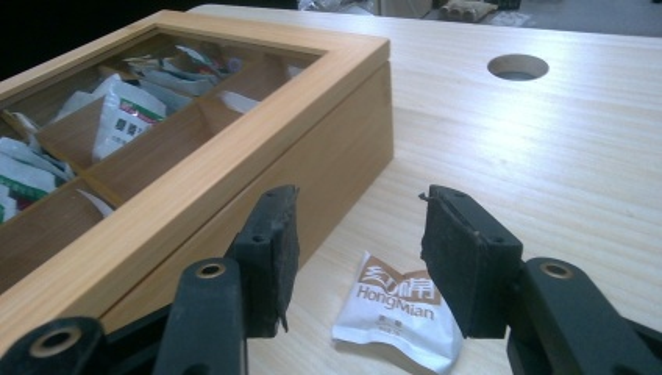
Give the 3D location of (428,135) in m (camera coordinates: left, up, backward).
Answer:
(-0.074, 0.040, -0.257)

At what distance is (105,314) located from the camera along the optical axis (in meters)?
0.107

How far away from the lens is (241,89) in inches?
8.36

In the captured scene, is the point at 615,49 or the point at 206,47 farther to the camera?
the point at 615,49

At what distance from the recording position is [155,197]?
4.83 inches

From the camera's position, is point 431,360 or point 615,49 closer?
point 431,360

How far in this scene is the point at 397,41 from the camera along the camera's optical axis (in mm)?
377

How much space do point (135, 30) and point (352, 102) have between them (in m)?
0.217

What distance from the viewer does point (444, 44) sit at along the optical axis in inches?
13.98

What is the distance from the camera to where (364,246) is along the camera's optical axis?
198 millimetres

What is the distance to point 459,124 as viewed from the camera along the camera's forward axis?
26.1 cm

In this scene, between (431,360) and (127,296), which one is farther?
(431,360)

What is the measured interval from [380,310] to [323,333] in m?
0.033

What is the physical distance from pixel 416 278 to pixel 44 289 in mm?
143

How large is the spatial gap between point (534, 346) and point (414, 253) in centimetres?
12.8

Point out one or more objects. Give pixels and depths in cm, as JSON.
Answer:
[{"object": "white HongMian sachet", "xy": [397, 308], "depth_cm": 15.4}]

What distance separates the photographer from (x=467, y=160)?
0.233 metres

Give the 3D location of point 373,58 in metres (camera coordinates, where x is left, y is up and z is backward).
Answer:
(-0.023, 0.068, -0.180)
